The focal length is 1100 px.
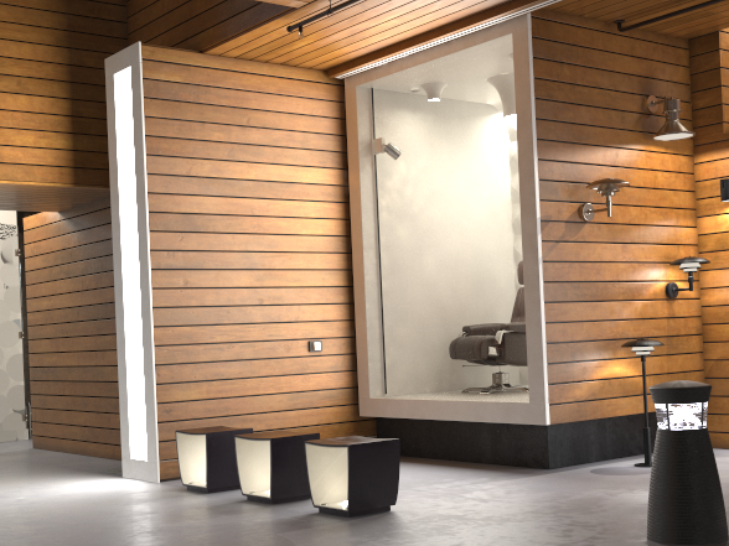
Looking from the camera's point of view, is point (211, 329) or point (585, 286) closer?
point (585, 286)

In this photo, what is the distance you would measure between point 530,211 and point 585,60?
1.19 m

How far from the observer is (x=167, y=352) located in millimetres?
7733

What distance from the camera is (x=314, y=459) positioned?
238 inches

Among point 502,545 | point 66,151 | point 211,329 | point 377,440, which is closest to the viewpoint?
point 502,545

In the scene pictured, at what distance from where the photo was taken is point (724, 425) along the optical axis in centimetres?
799

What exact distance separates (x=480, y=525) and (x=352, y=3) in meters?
3.28

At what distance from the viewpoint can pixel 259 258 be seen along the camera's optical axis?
8.25 meters

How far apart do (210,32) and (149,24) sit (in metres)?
0.98

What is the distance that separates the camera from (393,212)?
29.0ft

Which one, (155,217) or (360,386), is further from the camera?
(360,386)

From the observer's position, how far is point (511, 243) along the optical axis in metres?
9.62

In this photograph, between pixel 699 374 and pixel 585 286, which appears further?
pixel 699 374

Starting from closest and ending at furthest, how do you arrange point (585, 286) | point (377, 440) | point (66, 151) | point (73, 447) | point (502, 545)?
1. point (502, 545)
2. point (377, 440)
3. point (585, 286)
4. point (66, 151)
5. point (73, 447)

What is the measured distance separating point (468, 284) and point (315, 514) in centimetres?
375

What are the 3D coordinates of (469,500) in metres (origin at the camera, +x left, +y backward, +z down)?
(-0.59, -6.13, 1.29)

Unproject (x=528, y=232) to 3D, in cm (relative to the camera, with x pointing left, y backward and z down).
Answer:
(-108, -720, -27)

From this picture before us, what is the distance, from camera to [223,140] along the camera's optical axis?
814 cm

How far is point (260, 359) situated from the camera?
8.21 metres

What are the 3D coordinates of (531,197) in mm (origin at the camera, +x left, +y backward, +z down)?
(-1091, -7186, -492)

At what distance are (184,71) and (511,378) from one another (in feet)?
12.5

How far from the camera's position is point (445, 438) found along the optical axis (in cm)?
813

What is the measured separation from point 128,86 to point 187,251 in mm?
1253
